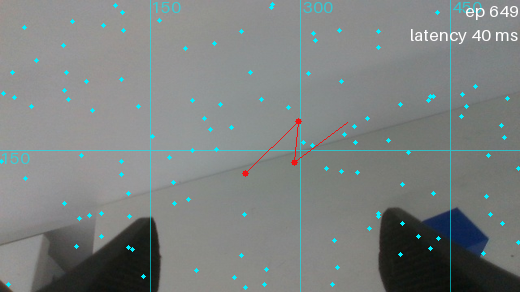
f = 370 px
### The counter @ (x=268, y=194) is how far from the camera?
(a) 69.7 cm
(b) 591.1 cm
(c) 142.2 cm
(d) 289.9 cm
a

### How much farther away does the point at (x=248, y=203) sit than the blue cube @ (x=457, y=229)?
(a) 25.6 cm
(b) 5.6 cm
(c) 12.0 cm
a

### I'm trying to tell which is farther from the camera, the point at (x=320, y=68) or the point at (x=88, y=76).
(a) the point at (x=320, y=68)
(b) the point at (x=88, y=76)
a

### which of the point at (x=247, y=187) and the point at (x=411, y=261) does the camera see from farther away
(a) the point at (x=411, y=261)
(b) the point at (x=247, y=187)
b

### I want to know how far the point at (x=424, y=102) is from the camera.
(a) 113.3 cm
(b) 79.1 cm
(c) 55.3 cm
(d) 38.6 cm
b

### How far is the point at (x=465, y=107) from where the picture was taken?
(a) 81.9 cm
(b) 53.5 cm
a

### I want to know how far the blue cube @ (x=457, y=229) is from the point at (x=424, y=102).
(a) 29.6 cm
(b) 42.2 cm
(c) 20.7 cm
b

